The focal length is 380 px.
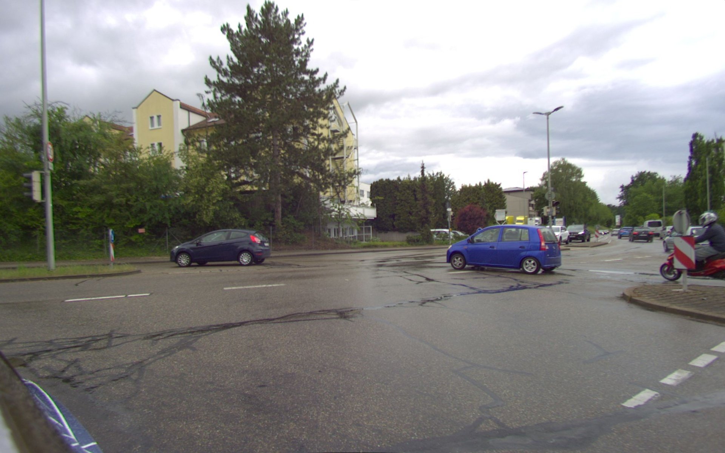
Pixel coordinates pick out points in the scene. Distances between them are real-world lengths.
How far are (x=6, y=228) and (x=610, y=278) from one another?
25796 millimetres

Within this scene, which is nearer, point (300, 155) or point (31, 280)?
point (31, 280)

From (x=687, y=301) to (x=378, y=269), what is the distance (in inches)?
264

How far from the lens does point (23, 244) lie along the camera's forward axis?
19919 millimetres

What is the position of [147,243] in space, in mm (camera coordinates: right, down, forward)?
(-12121, 1007, 21790)

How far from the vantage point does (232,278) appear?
363 inches

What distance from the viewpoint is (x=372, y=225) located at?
55121 mm

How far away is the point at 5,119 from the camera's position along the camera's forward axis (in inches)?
842

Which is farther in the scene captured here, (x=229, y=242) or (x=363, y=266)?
(x=229, y=242)

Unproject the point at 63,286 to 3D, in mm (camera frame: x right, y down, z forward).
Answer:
(-6555, 1335, 8409)

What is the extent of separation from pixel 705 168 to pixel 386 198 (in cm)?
3712

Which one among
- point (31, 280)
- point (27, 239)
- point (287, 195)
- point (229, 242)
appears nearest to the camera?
point (31, 280)

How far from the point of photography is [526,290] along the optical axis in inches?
430

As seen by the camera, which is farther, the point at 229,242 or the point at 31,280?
the point at 229,242

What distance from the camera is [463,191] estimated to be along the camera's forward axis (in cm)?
5043

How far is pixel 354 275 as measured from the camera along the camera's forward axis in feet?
32.0

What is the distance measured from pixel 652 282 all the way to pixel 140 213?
2257 centimetres

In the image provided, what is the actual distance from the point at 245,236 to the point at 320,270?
5.26 meters

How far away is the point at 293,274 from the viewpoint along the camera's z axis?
389 inches

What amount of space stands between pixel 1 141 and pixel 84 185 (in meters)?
4.02

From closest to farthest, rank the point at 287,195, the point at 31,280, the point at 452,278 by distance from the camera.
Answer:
the point at 452,278, the point at 31,280, the point at 287,195

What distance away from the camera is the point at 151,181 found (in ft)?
68.4

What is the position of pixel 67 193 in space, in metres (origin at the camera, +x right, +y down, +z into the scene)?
(-15.77, -1.69, 20.53)
